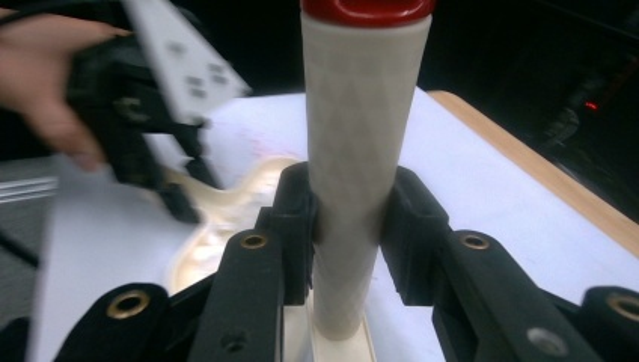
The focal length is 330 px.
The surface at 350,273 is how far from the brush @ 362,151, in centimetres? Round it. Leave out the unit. 4
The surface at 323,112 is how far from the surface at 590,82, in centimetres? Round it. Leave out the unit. 192
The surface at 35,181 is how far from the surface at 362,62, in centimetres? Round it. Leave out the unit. 139
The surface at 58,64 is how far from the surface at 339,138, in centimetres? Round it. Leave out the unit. 21
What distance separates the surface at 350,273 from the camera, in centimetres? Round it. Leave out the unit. 10
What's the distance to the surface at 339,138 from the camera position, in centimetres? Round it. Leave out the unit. 7
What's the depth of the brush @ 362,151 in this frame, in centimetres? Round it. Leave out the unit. 7
